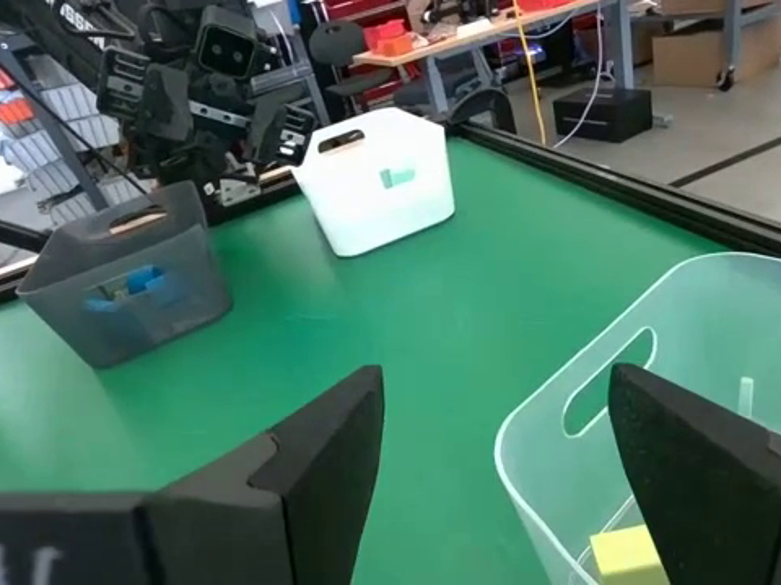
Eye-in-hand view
Prompt: Vertical offset of the yellow block @ 623,546 w.r.t. gripper axis, end-effector frame.
Response: 9 cm down

Prompt: After going 6.6 cm forward, am I still short of the yellow block @ 623,546? Write 1 for yes and 0 for no.
Response: 0

Prompt: Lateral offset direction of the yellow block @ 623,546 relative to the TCP: left or right?
Response: right

